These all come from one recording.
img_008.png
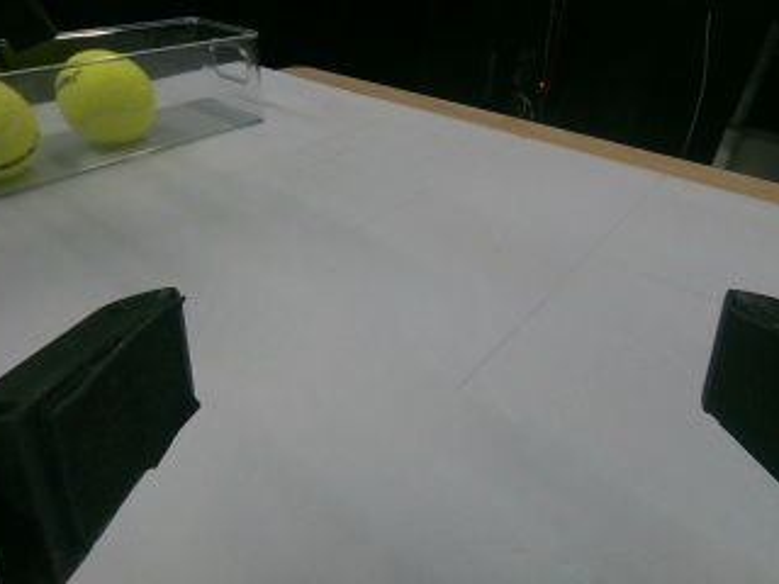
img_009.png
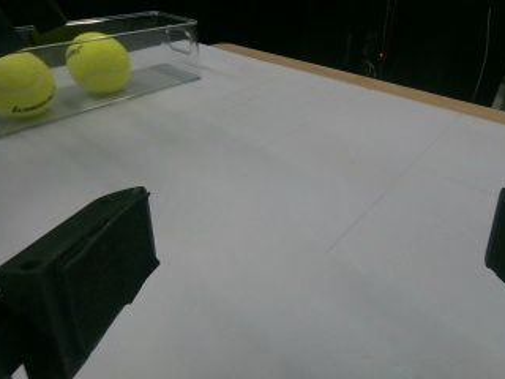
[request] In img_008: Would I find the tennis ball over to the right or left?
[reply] Left
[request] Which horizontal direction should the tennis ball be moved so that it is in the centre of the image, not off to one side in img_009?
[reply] Right
